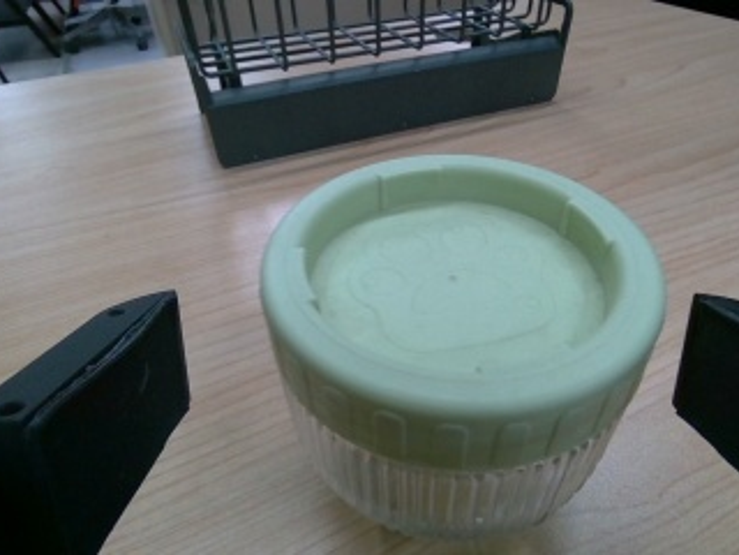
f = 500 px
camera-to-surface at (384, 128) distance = 11.6 in
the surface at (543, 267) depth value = 4.1 in
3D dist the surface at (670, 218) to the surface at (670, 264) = 1.3 in
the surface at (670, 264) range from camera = 7.7 in
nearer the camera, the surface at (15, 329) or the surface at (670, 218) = the surface at (15, 329)
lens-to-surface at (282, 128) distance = 10.7 in
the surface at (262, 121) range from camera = 10.5 in
